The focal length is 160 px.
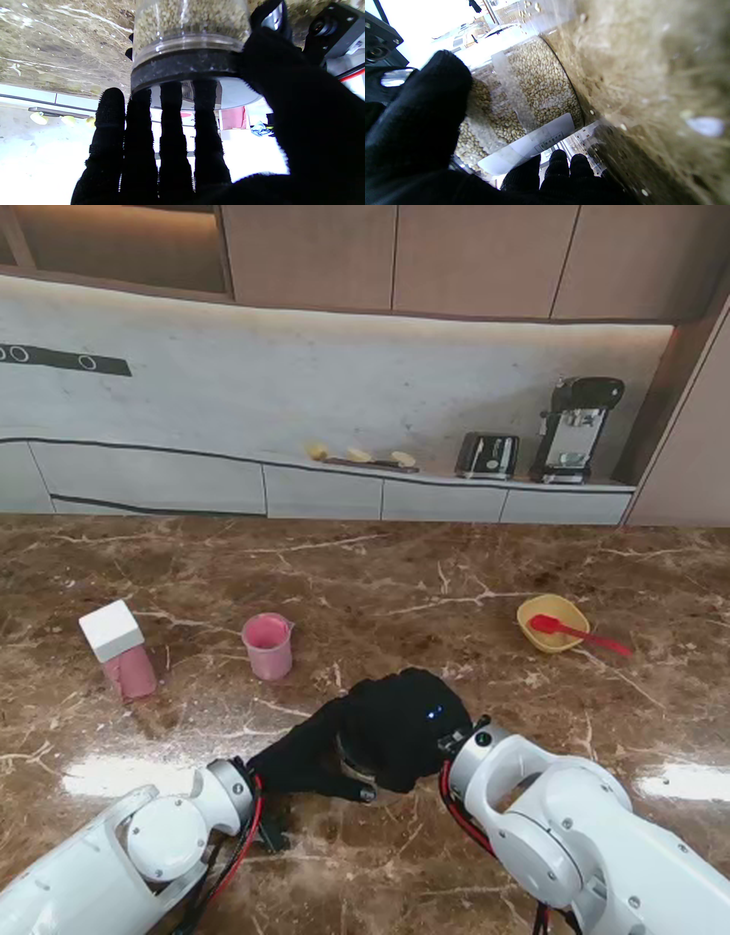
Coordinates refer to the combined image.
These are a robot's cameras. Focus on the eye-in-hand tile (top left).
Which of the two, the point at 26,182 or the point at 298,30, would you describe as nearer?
the point at 298,30

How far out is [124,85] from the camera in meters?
0.373

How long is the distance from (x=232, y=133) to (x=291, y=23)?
0.281m

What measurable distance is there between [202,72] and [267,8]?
56 millimetres

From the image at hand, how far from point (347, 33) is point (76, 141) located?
68.4 centimetres

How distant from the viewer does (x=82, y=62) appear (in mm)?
264

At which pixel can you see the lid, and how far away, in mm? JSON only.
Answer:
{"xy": [185, 67], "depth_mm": 69}

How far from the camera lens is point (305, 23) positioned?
176 mm

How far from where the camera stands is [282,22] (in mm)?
88

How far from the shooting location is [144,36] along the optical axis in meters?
0.084

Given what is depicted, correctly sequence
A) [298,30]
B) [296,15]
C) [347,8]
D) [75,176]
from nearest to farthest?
[347,8], [296,15], [298,30], [75,176]

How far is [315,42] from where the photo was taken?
156 millimetres

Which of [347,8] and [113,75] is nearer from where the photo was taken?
[347,8]

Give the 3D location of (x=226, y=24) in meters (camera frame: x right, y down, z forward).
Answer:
(0.024, -0.037, 0.074)

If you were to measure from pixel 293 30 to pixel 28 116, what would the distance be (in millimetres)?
671

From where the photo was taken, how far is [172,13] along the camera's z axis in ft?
0.251

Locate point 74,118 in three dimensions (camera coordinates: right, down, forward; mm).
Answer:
(-375, 60, 565)

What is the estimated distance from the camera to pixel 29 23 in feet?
0.572
